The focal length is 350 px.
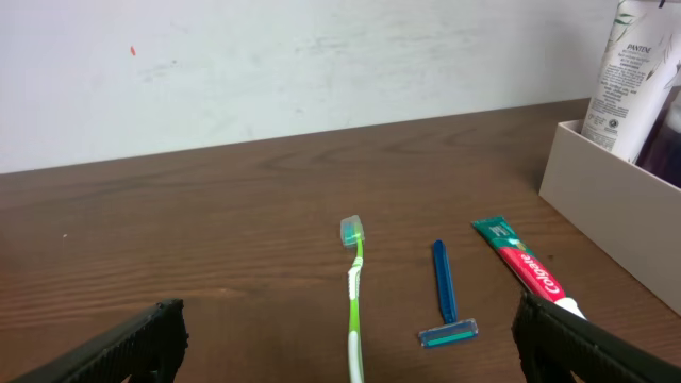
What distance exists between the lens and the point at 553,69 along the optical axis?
62.0 centimetres

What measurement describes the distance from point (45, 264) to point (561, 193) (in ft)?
1.872

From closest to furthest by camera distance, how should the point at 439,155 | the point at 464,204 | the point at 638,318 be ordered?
1. the point at 638,318
2. the point at 464,204
3. the point at 439,155

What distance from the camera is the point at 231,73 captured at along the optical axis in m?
0.544

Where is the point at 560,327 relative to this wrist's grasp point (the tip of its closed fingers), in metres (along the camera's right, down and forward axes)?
(0.047, -0.005, -0.022)

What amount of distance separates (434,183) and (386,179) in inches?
2.49

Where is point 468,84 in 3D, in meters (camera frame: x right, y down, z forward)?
(0.223, -0.191, 0.612)

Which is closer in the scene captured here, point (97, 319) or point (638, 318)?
point (638, 318)

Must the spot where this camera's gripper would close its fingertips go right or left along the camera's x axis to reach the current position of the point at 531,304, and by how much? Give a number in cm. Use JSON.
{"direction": "right", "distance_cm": 4.7}

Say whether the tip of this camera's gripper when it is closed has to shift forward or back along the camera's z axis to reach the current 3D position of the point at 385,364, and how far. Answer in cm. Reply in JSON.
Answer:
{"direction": "forward", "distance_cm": 15.8}

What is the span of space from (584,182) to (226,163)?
47.4cm

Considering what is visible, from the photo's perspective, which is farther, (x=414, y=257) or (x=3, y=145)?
(x=3, y=145)

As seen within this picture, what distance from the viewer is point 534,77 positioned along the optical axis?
24.50 inches

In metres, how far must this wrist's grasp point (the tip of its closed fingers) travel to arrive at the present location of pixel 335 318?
0.208

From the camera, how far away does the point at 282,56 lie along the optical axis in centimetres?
54.1

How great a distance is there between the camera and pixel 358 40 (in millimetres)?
544

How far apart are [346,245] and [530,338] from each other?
0.288 metres

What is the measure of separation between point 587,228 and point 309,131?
0.435 m

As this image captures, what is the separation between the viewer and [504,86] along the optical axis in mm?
624

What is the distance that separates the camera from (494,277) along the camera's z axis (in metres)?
0.313

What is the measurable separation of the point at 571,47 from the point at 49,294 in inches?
32.46

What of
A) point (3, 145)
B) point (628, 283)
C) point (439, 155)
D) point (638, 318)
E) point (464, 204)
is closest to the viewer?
point (638, 318)

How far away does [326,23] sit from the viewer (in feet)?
1.719

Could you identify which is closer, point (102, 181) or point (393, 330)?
point (393, 330)

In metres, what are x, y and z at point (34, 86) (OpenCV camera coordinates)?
(-0.463, -0.158, 0.514)

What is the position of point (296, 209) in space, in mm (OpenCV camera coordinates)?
(-58, 21, 429)

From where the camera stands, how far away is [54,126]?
548 millimetres
